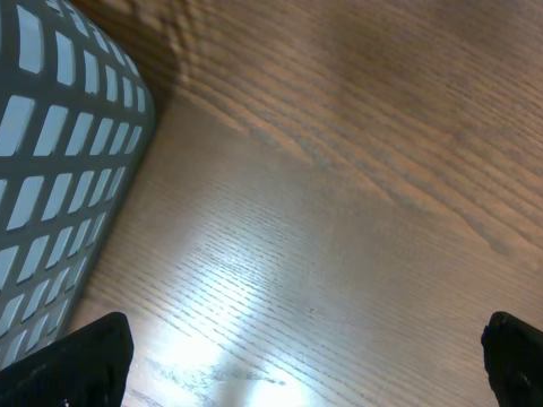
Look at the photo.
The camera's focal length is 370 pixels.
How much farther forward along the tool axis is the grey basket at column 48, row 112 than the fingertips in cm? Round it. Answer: About 8 centimetres, forward only.
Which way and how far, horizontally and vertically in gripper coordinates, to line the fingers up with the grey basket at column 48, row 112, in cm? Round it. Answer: Move 11 centimetres to the left and 4 centimetres up.
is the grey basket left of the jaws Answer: yes
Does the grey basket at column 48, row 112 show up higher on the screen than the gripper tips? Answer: Yes.
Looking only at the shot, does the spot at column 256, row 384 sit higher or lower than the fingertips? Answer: The spot at column 256, row 384 is lower in the shot.
